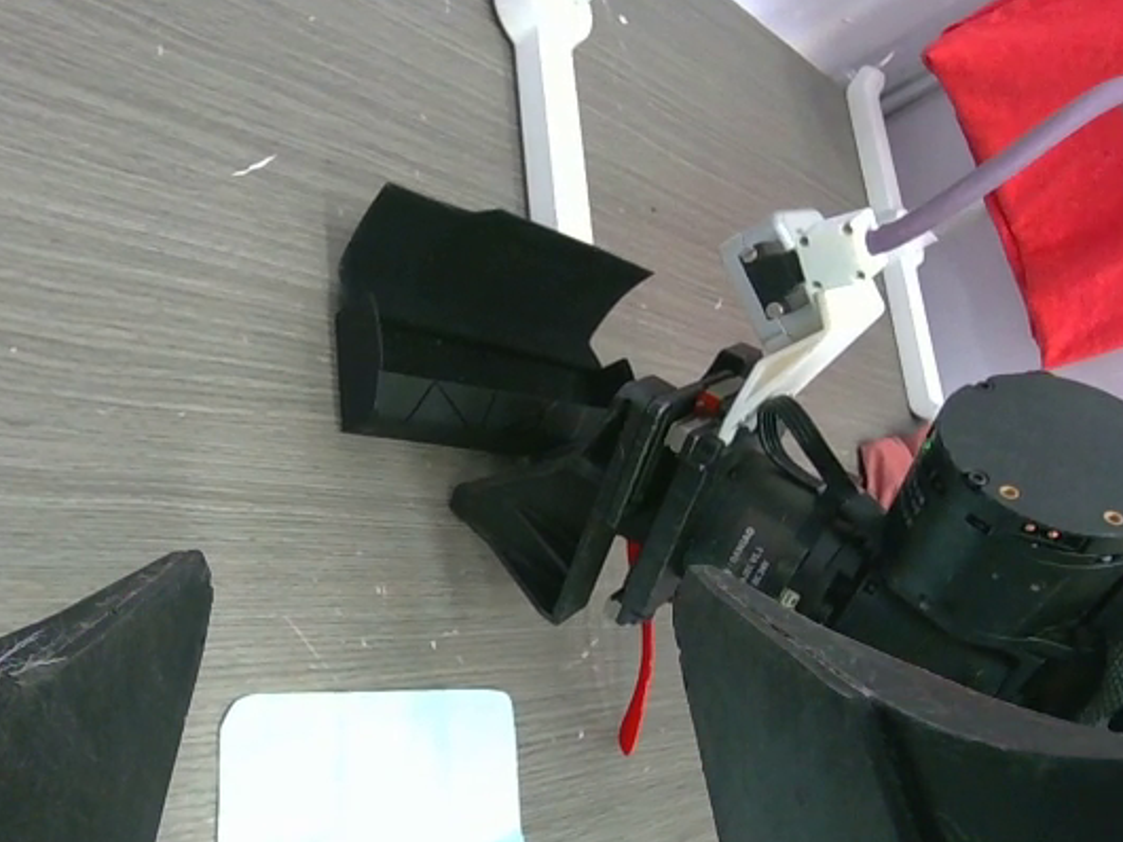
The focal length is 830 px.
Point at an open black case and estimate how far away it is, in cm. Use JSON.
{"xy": [453, 322], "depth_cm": 37.5}
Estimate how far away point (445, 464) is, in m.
0.37
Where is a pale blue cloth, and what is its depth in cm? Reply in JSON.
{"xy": [369, 840], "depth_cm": 30.8}
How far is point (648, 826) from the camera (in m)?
0.40
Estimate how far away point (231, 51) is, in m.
0.35
